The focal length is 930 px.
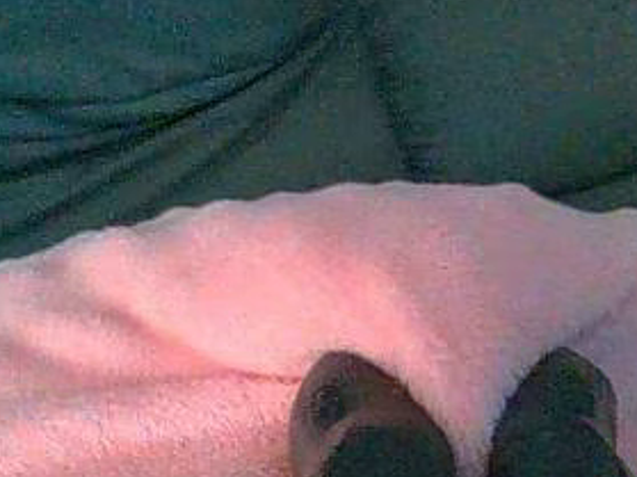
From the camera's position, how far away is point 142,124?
0.68 meters

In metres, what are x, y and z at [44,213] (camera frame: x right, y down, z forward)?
(-0.188, -0.015, 0.661)

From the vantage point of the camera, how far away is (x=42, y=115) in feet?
2.14

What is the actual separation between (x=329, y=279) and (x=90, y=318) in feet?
0.15

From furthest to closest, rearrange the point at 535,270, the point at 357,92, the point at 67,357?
the point at 357,92, the point at 67,357, the point at 535,270

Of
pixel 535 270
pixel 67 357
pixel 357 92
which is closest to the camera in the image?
pixel 535 270

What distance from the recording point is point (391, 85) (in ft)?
2.64

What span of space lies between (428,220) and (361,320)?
0.02 m

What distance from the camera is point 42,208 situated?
2.167 feet

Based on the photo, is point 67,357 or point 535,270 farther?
point 67,357

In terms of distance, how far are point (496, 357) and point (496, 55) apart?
2.504 ft

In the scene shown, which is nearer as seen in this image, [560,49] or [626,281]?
[626,281]

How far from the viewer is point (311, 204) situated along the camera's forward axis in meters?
0.13

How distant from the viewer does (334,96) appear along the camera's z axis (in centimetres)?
77.2

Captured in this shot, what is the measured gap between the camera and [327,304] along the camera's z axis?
10.9 centimetres

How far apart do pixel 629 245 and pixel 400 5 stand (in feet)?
2.33

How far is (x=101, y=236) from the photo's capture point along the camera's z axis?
6.11 inches

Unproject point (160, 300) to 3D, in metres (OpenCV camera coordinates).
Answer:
(-0.022, 0.009, 0.133)

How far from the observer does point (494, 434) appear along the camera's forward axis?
0.260ft

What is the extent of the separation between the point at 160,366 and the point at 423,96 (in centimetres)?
70.4

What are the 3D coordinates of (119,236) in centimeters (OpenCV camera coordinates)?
(-3.1, 0.0, 15.2)

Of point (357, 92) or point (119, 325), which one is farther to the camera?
point (357, 92)

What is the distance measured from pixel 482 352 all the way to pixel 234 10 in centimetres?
65.1
